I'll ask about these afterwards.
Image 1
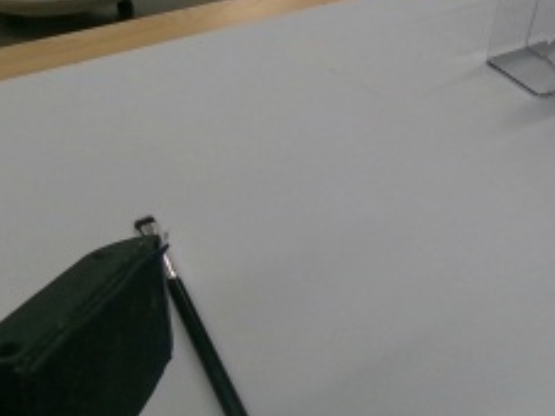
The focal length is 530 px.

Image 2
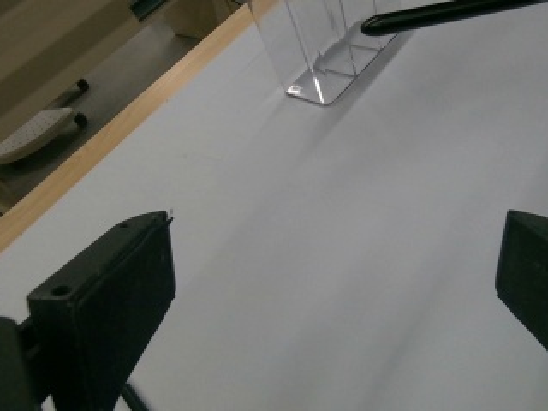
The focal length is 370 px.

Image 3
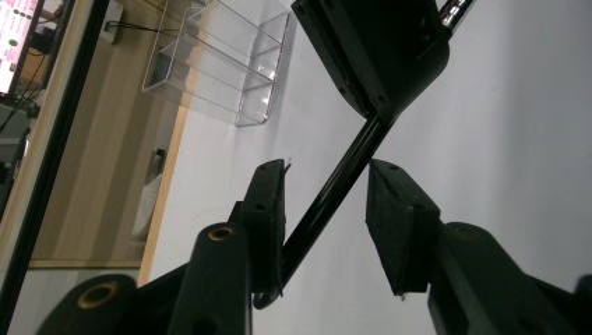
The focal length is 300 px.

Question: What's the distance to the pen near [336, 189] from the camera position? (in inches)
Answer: It's 3.7in away.

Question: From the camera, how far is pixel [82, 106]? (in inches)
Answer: Its depth is about 48.7in.

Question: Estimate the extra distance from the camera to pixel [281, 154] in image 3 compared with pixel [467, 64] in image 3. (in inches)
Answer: That's about 3.9in.

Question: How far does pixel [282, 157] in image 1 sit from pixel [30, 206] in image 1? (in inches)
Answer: Estimated: 5.2in.

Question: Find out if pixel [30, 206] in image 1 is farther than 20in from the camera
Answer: No

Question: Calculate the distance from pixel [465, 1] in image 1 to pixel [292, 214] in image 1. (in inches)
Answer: roughly 11.8in

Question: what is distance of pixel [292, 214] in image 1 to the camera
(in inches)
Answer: About 10.8in from the camera.

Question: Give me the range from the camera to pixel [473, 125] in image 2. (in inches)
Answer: Maybe 10.3in.

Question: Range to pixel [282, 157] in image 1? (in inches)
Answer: Around 12.1in.

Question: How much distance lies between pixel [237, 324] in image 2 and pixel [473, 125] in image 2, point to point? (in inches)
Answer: 8.5in

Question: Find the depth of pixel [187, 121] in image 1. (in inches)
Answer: Depth: 13.3in.

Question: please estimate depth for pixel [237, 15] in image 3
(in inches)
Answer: Its depth is about 10.7in.

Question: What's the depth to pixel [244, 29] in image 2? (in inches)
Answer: It's 20.3in away.

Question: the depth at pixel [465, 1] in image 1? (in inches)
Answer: I'd estimate 17.7in.

